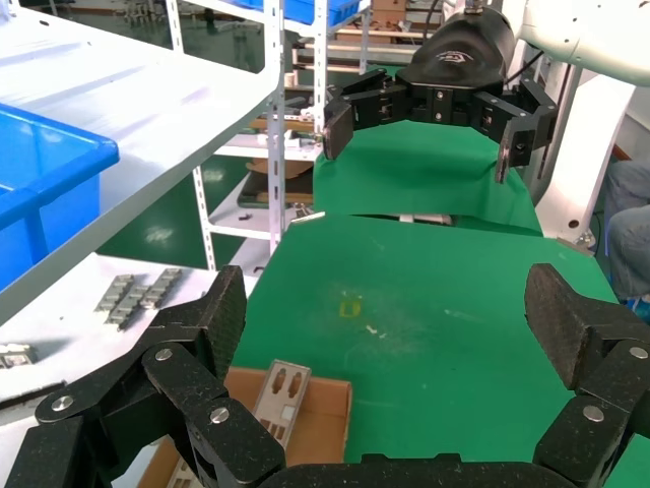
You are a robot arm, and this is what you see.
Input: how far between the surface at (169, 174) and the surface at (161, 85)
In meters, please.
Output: 0.292 m
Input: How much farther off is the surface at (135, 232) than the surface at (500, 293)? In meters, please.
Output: 1.570 m
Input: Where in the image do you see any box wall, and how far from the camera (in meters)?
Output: (328, 422), 0.524 m
